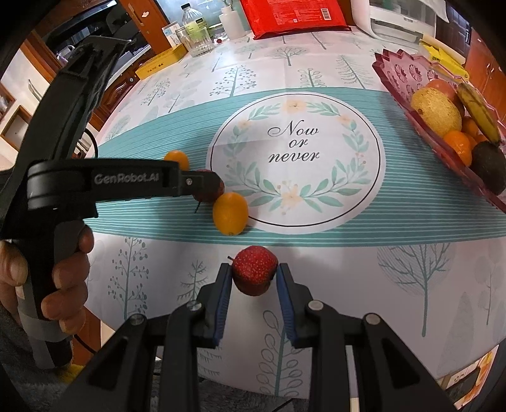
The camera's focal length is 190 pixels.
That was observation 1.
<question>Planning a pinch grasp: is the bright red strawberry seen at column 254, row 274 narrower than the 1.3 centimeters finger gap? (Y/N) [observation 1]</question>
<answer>N</answer>
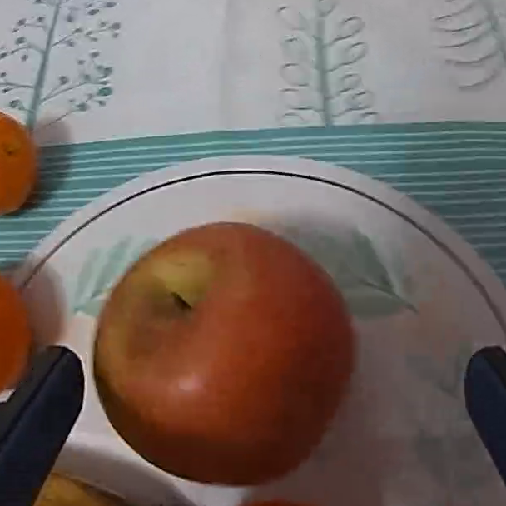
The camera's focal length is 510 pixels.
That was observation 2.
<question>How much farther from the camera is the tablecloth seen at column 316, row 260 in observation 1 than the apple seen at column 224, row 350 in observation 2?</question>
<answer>4.5 centimeters</answer>
